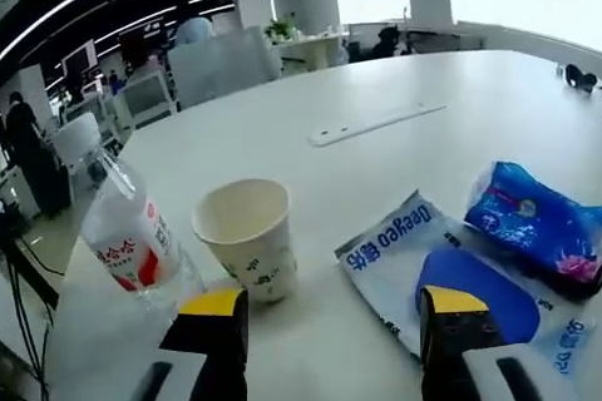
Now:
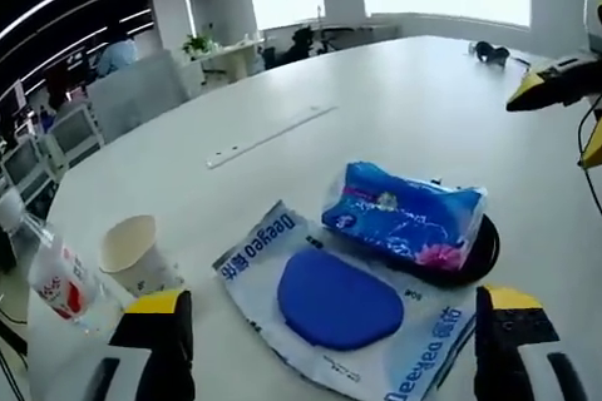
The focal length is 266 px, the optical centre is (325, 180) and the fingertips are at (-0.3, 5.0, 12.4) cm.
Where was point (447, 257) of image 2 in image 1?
[584, 269]
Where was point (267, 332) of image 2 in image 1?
[406, 335]
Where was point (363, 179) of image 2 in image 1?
[508, 181]
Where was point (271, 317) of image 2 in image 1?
[408, 317]
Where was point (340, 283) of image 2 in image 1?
[482, 285]
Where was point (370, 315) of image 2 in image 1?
[509, 320]
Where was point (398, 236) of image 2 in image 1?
[538, 243]
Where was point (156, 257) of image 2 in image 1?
[284, 233]
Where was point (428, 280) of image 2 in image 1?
[558, 290]
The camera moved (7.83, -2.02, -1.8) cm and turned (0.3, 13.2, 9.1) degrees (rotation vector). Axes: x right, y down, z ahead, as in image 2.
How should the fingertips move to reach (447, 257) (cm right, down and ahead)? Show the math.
In image 1: (584, 269)
Lens distortion: too large to triangulate
Depth ≈ 17.9 cm
Right of the camera ≈ 9.2 cm
Down from the camera ≈ 5.7 cm
From the fingertips = (right, down, depth) - fingertips = (9.2, 5.7, 17.9) - (-0.3, 5.0, 12.4) = (9.5, 0.7, 5.5) cm
Between the fingers? no
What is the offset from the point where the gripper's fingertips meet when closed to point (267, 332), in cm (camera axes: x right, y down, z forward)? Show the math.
In image 1: (406, 335)
Lens distortion: too large to triangulate
Depth ≈ 17.9 cm
Right of the camera ≈ -4.5 cm
Down from the camera ≈ 11.8 cm
From the fingertips = (right, down, depth) - fingertips = (-4.5, 11.8, 17.9) - (-0.3, 5.0, 12.4) = (-4.2, 6.8, 5.5) cm
Between the fingers? no
